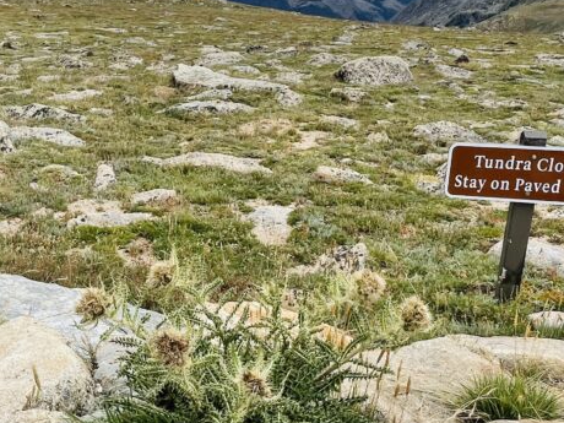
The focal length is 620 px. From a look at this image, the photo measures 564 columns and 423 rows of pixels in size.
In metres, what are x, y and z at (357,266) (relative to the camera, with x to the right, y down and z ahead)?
(1.17, 0.90, 10.22)

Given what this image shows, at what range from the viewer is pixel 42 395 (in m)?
4.88

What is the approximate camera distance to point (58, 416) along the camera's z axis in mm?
4630

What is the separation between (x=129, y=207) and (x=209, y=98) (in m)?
13.0

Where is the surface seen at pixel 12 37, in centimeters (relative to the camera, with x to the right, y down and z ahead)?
(-1950, -1258, 4316)

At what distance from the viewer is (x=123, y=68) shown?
33.0m

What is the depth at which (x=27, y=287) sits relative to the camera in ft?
25.5

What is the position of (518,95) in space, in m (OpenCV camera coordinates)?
(10.75, -5.37, 30.28)

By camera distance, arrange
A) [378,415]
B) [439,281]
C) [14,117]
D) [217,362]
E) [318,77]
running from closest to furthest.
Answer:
[217,362], [378,415], [439,281], [14,117], [318,77]

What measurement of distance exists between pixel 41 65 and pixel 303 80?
14.3 meters

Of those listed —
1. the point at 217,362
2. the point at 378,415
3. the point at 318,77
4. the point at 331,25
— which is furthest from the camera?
the point at 331,25

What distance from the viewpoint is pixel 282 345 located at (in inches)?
179

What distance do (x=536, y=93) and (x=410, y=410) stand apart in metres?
28.6

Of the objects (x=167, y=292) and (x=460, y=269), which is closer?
(x=167, y=292)

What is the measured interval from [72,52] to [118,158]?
81.4ft

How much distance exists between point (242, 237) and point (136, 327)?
24.5 ft

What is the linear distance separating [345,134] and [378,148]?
2.34m

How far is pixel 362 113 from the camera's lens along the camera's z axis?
25.2 m

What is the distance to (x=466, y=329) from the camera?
8.07 meters

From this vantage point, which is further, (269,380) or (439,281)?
(439,281)

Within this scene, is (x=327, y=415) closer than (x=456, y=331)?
Yes

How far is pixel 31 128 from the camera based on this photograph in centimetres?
1895

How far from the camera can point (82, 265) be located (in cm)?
955
